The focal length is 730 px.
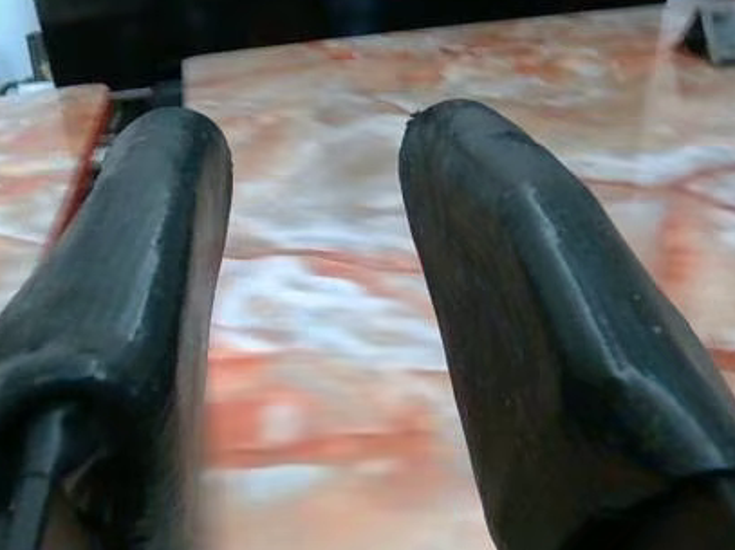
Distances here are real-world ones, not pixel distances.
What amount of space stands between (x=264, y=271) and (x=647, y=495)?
31.6 cm

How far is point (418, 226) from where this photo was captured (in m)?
0.102

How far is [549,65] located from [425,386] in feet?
1.661

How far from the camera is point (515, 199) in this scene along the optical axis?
7.1 cm

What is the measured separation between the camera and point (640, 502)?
7.2 centimetres

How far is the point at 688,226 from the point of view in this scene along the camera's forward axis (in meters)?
0.402

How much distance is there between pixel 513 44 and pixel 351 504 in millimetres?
666

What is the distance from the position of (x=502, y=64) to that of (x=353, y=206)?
0.360 m

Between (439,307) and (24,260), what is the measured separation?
0.396m

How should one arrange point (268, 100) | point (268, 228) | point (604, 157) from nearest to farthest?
point (268, 228), point (604, 157), point (268, 100)

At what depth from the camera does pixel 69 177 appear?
21.57 inches

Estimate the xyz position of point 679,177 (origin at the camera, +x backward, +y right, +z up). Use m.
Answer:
(-0.456, 0.188, 0.060)

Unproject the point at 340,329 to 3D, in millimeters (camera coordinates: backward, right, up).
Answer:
(-328, -13, -24)

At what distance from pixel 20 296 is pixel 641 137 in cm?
51.4

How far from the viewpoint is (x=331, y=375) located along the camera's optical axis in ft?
0.983

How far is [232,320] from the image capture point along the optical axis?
1.107ft

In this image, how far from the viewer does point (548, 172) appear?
0.075 meters

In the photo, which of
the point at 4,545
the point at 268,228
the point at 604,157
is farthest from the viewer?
the point at 604,157

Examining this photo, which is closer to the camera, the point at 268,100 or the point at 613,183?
the point at 613,183

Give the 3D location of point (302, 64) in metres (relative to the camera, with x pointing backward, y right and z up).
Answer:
(-0.777, -0.072, 0.229)

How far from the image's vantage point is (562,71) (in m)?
0.686

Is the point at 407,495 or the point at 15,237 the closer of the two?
the point at 407,495
